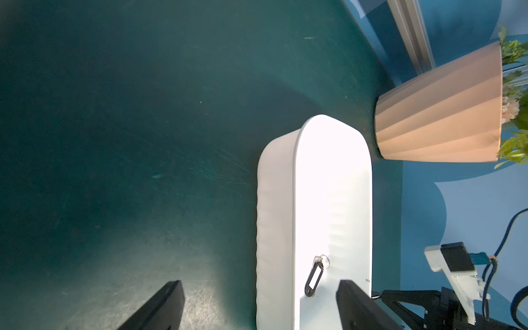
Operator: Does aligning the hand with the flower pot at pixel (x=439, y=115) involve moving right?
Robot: Yes
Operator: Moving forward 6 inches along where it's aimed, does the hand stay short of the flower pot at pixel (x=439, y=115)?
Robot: Yes
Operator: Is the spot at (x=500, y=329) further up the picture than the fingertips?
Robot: No
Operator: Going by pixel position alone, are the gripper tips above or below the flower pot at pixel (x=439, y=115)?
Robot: Below
